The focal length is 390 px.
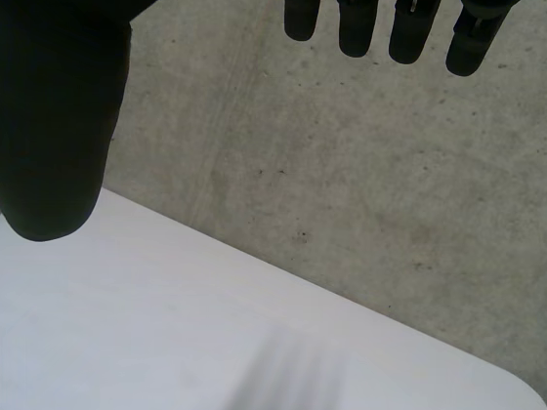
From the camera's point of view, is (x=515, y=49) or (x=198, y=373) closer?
(x=198, y=373)

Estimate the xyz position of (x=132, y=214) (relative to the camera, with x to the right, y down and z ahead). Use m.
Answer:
(-0.258, 0.017, 0.712)

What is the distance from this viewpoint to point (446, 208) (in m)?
0.617

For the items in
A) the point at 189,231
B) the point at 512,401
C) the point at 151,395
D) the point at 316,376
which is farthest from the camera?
the point at 189,231

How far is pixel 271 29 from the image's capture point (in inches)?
25.37

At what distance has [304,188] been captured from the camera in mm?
676

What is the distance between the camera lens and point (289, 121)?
2.174ft

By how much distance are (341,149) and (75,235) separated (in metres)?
0.432

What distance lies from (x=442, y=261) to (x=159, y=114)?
22.47 inches

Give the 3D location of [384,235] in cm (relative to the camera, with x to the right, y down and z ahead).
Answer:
(18.9, 5.2, 65.2)

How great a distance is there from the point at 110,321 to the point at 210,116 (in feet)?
1.336

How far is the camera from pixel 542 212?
1.899 ft

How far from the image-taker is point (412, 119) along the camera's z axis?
60.7 cm

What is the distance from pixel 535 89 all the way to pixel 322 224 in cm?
38.8

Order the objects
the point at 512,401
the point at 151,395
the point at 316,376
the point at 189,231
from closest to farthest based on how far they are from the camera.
the point at 151,395, the point at 316,376, the point at 512,401, the point at 189,231

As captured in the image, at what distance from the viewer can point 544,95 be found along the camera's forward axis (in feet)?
1.808

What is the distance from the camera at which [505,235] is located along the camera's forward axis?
0.599 m

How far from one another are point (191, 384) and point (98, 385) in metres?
0.083

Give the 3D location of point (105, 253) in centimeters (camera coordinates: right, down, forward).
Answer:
(-23.4, 6.7, 54.4)

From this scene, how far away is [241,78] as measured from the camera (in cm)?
67.3

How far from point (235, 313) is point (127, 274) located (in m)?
0.151

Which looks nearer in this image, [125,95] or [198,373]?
[198,373]

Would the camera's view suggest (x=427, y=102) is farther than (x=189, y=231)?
No
